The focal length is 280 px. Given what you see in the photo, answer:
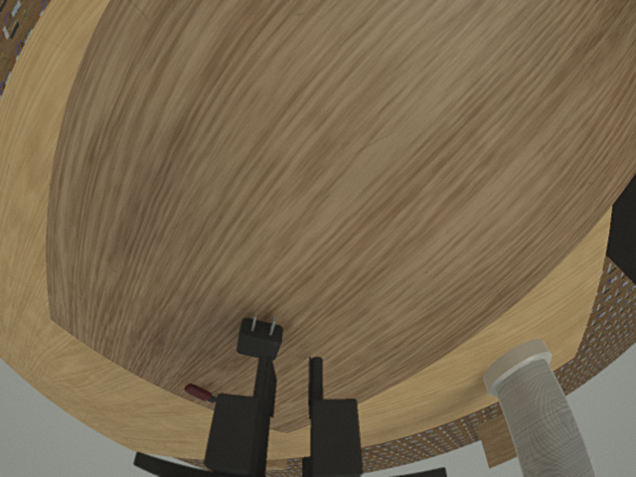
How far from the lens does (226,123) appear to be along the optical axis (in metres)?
0.119

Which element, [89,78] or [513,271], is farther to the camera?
[513,271]

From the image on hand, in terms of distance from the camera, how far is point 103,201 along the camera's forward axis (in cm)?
13.7

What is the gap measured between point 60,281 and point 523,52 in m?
0.379

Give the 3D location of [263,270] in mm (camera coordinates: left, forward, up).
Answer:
(33, 166, -20)

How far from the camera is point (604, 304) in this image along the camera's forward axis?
127.0 cm

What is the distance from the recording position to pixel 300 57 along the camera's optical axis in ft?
0.340

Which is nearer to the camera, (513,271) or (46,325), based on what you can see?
(513,271)

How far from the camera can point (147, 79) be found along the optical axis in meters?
0.103

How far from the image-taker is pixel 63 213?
14.0cm

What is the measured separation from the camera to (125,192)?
0.443 ft

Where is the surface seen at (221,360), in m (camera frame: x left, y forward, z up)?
(0.086, 0.220, -0.108)

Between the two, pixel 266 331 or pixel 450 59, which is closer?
pixel 450 59

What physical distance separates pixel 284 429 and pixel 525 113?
422mm

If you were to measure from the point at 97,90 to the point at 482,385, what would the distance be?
458mm

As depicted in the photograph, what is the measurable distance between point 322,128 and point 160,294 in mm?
159

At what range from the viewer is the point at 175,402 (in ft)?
0.960
